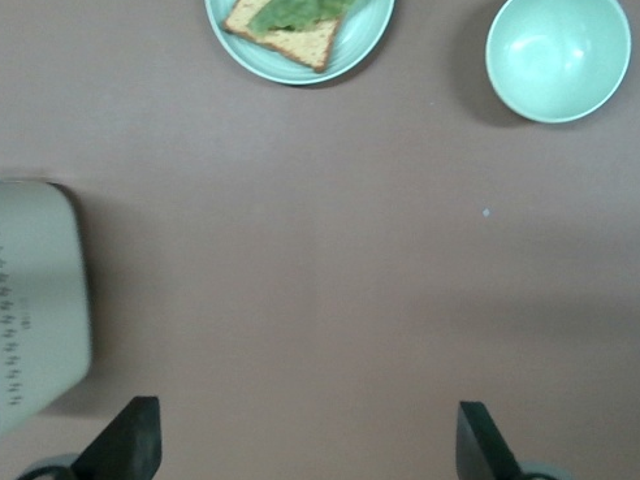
viewer distance to the spot at <498, 211>: 54.2 centimetres
the spot at <548, 463> distance from viewpoint: 57.5 centimetres
the spot at <501, 26> z distance from camera: 48.0 centimetres
